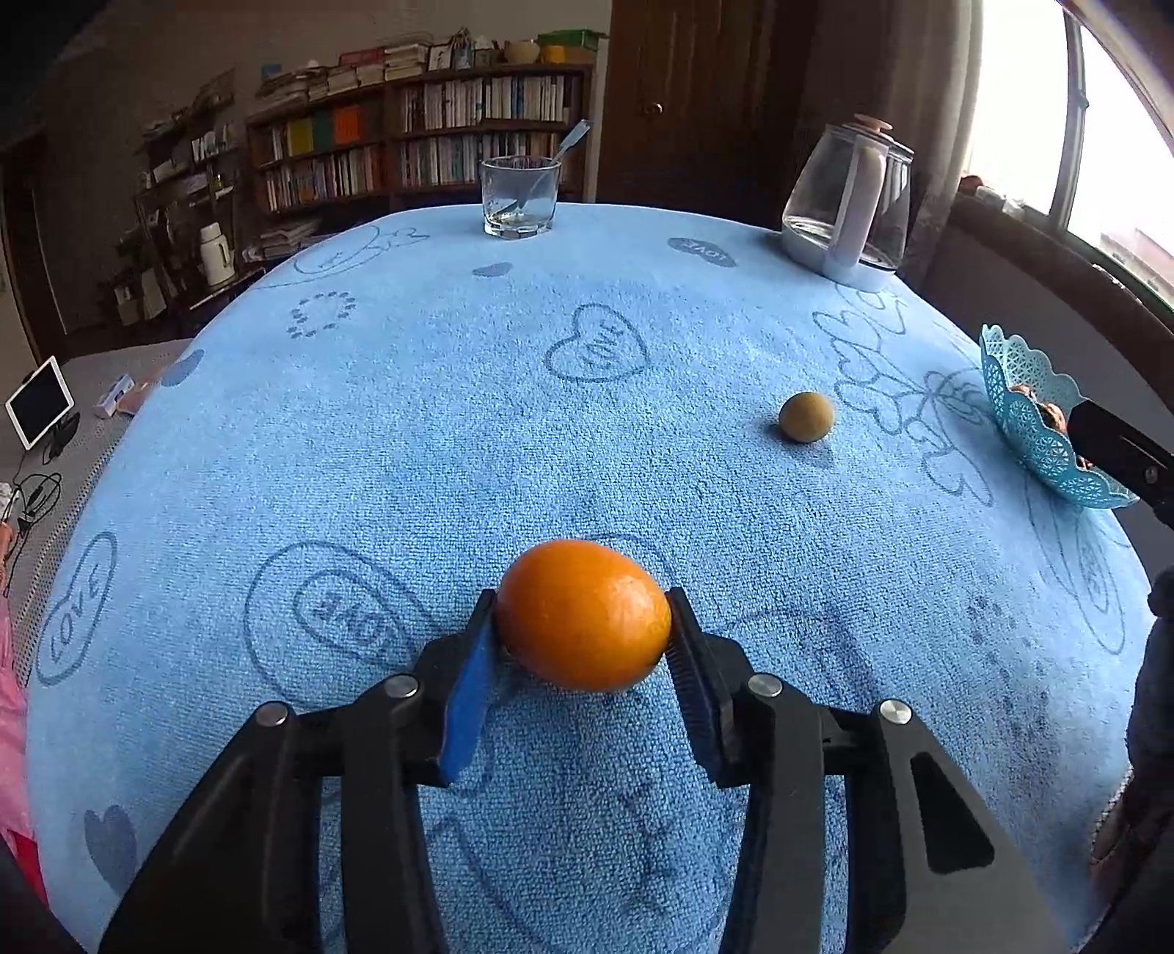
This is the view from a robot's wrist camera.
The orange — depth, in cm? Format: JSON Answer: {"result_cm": 9.4}
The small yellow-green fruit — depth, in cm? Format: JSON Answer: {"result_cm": 19.4}
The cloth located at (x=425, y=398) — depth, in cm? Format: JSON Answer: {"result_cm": 20.0}
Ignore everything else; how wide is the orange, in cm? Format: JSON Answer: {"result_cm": 4.1}
